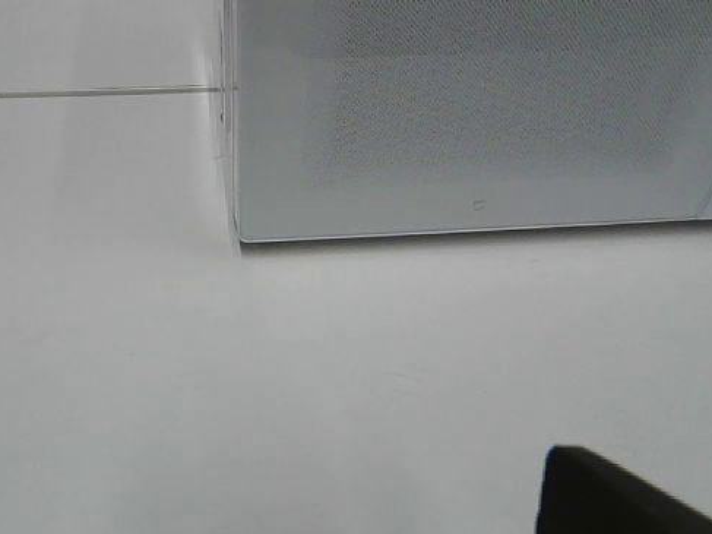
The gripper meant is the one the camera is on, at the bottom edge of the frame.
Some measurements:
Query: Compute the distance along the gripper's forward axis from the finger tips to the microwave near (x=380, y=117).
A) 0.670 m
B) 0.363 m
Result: B
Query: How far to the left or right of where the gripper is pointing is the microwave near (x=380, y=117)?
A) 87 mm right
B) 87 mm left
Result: A
